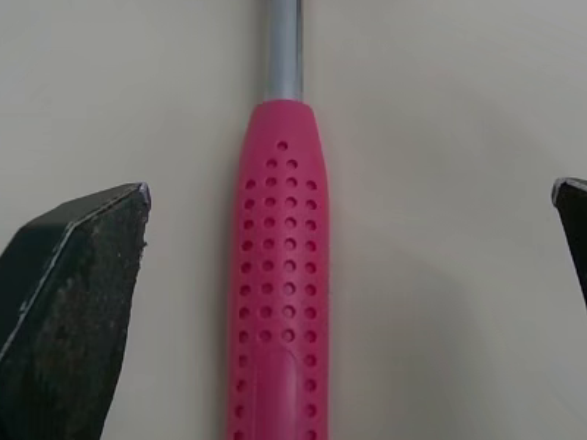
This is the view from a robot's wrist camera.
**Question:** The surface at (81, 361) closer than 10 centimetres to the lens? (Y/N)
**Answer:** Y

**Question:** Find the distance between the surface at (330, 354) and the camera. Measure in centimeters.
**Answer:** 13.1 centimetres

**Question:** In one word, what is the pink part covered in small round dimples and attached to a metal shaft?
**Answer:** Handle

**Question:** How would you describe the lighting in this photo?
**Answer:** Dim, with soft shadows.

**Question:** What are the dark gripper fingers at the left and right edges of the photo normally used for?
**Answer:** They are used for grasping and holding objects.

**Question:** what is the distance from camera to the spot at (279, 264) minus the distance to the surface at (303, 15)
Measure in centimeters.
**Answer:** -3.9 centimetres

